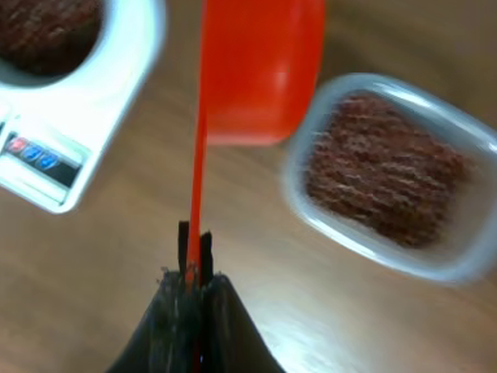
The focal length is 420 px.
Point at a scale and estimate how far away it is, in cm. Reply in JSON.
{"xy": [21, 126], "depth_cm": 35.1}
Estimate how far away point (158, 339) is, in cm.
6.3
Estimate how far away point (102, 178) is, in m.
0.375
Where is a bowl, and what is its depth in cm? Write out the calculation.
Pixel: (489, 203)
Opposite edges: (368, 258), (445, 104)
Size in pixels = sqrt((445 - 368)**2 + (258 - 104)**2) = 172 px
True size ~ 12.2 cm
Depth = focal length * true size / size in pixels = 420 * 12.2 / 172 = 29.8 cm
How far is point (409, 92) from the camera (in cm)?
29.3
